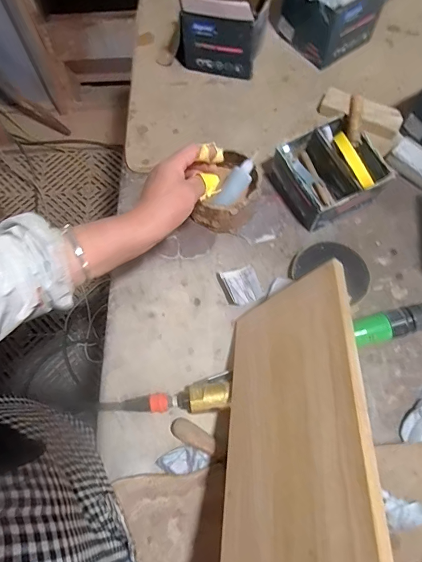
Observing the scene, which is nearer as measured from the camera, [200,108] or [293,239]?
[293,239]

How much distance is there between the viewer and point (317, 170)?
706 mm

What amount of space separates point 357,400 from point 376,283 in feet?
1.03

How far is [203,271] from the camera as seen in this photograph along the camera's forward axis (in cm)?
63.2

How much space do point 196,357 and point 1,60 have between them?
1.67 m

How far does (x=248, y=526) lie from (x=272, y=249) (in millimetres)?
402

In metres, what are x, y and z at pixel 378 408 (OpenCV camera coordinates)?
(0.238, 0.183, 0.553)

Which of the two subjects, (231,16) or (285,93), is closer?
(231,16)

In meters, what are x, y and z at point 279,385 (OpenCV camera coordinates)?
(0.079, 0.121, 0.445)

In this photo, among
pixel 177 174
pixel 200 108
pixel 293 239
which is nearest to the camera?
pixel 177 174

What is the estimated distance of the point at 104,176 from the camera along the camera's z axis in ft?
5.43

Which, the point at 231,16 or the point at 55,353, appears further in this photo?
the point at 55,353

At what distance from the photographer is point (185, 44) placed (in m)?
0.74

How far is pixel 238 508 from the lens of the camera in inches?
15.73

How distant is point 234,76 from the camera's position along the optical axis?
762mm

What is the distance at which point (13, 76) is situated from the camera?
1651 millimetres

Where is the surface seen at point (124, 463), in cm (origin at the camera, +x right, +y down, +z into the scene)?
(-11.9, 24.9, 52.0)

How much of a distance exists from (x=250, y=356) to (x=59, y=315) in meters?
1.08

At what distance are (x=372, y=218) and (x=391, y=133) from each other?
0.17 meters

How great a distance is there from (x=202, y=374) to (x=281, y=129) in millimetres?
471

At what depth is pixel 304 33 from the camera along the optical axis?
0.75 m

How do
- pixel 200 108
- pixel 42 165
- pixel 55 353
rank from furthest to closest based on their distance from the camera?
1. pixel 42 165
2. pixel 55 353
3. pixel 200 108

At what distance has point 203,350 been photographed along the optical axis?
1.914 ft
